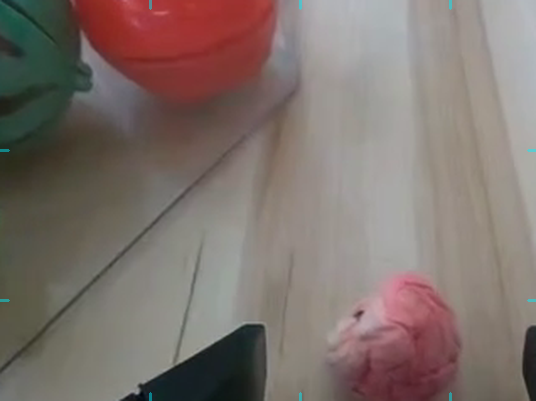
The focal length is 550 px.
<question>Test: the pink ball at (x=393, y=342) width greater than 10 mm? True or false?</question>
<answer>true</answer>
